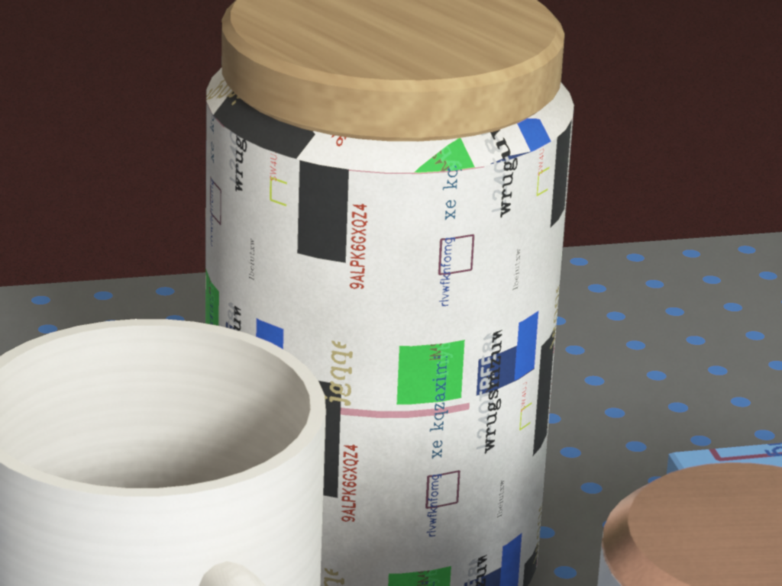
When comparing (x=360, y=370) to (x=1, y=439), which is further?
(x=360, y=370)

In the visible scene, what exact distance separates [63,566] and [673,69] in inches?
95.04

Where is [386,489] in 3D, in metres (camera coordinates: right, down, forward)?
(-0.001, 0.047, 0.586)

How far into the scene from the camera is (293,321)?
57.1 cm

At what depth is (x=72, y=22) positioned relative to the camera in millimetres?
2887

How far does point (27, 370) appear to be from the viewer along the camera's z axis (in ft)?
1.667

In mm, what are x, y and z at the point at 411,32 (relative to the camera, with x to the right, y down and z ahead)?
(5, -61, 571)

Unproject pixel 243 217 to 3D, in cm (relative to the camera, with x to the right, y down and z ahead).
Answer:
(-3.4, -1.8, 57.0)

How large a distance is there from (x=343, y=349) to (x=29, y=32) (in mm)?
2341

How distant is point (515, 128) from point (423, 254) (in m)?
0.036

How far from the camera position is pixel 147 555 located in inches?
18.25

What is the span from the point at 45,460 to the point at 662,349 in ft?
0.942

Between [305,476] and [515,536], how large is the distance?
14.4cm

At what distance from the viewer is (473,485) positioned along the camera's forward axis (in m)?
0.593

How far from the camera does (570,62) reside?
2836 millimetres

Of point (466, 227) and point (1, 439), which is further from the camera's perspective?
point (466, 227)

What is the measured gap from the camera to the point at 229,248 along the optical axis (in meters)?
0.579

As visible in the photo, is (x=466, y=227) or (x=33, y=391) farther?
(x=466, y=227)

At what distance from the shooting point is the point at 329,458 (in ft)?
1.915

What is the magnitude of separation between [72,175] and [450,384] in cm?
195.9

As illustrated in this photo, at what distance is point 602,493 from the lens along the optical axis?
0.684 metres
